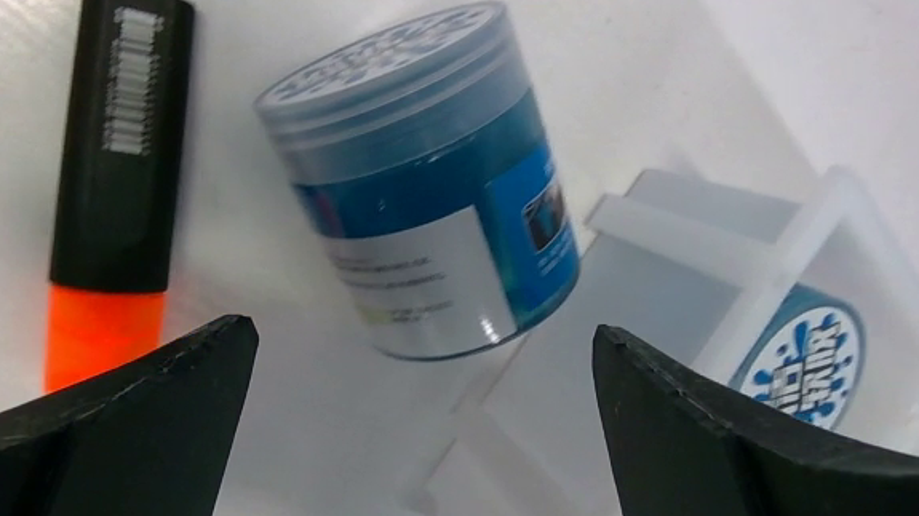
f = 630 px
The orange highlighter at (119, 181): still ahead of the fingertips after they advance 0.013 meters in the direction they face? Yes.
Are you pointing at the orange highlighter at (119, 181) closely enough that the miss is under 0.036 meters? No.
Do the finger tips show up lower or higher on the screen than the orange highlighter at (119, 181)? Lower.
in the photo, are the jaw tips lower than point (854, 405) No.
